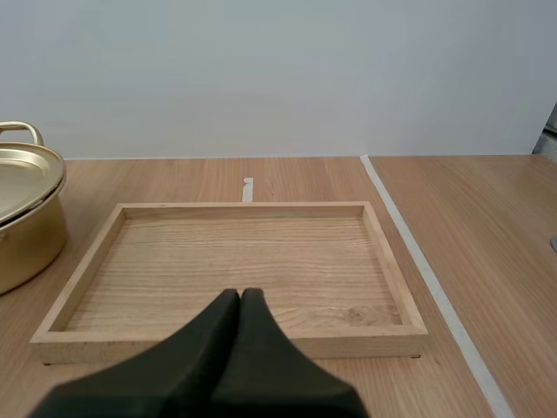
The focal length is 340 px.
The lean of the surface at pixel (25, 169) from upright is 87°.
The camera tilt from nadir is 55°.
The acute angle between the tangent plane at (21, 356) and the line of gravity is 90°.
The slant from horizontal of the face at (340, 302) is 1°.
